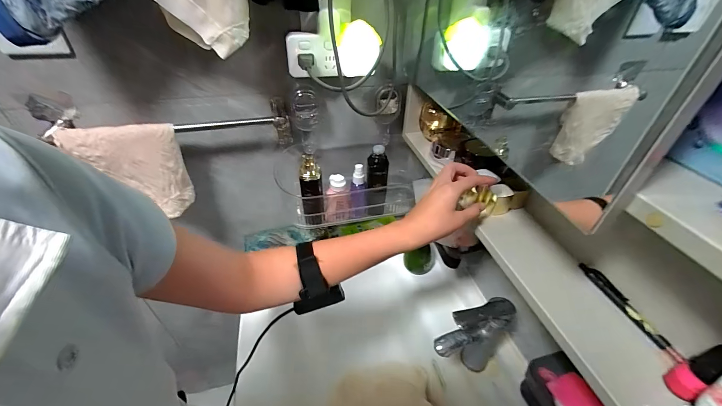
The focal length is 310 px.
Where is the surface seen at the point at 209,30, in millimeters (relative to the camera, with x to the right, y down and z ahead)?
(-201, -229, 405)

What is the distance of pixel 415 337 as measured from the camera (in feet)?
2.18

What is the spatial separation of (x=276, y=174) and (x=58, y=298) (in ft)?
1.64

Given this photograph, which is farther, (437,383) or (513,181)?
(437,383)

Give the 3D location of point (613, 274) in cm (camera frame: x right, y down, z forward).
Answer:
(29.4, 8.3, 35.5)

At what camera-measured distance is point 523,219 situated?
1.458 feet

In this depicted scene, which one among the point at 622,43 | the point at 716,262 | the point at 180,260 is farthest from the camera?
the point at 622,43

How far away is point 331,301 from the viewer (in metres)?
0.43

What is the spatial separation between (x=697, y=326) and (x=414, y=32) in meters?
0.60

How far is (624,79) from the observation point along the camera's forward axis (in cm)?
77.0

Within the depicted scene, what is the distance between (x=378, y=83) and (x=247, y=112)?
10.36 inches

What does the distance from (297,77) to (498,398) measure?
66.3 centimetres

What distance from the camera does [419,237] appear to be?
377 mm

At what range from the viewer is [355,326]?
765 mm

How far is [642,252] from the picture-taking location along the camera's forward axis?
33.6 centimetres

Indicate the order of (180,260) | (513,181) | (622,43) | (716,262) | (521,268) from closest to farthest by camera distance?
(716,262), (180,260), (521,268), (513,181), (622,43)

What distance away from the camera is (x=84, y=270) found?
192 millimetres

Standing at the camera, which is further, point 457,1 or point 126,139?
point 457,1

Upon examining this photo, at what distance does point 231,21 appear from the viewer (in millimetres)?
396

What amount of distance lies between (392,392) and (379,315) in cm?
20.3

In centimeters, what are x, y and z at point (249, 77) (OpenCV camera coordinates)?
(-19.4, -21.9, 53.3)

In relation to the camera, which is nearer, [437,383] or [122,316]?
[122,316]

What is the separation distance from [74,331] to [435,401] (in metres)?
0.59
